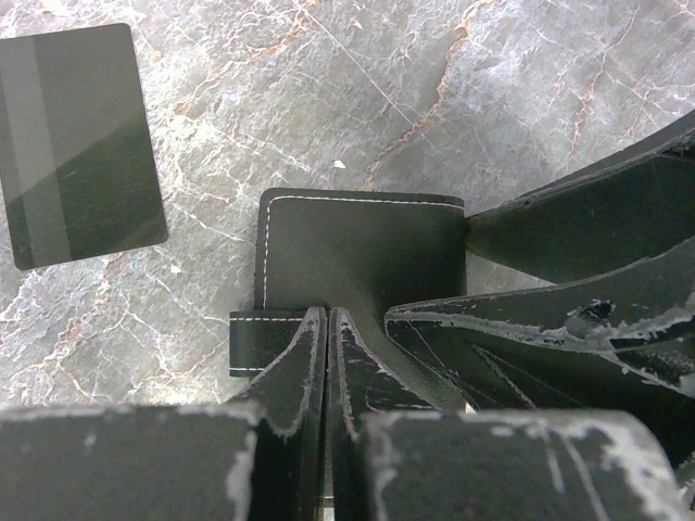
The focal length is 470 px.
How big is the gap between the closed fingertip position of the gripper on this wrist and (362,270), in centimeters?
2.3

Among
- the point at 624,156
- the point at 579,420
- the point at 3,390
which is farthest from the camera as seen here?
the point at 3,390

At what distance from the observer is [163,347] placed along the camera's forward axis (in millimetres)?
165

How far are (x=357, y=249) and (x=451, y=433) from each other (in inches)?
5.10

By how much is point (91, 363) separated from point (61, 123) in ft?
0.29

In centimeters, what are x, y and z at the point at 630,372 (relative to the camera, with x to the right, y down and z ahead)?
(5.5, 2.2, 9.3)

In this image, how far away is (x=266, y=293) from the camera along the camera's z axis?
15.8cm

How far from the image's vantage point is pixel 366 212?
0.532 feet

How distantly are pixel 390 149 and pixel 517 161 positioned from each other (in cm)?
5.2

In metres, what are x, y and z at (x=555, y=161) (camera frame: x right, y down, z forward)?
(0.084, -0.040, 0.191)

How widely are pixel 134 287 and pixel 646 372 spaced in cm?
15.4

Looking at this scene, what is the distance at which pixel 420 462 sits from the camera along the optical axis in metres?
0.03

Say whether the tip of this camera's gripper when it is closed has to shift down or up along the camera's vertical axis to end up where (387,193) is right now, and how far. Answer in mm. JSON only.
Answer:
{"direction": "up", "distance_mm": 42}

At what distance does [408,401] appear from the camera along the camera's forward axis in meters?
0.08

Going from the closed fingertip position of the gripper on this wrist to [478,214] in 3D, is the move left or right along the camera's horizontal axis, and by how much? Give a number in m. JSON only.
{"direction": "right", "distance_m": 0.053}

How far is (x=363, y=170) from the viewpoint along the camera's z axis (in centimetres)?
18.0

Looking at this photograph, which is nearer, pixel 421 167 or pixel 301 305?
pixel 301 305

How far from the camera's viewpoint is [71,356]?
0.16 metres

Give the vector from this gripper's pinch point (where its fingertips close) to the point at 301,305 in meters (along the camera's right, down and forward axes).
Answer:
(-0.010, -0.004, 0.010)

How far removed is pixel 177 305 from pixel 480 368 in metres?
0.11

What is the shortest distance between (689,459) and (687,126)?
7.9 centimetres

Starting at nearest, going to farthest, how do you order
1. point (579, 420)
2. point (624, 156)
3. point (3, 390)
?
point (579, 420) → point (624, 156) → point (3, 390)

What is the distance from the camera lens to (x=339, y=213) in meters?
0.16

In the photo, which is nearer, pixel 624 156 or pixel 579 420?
pixel 579 420

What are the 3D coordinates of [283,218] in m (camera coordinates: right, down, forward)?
(-0.022, -0.014, 0.159)

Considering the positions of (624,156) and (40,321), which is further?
(40,321)

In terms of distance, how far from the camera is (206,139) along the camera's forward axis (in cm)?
17.3
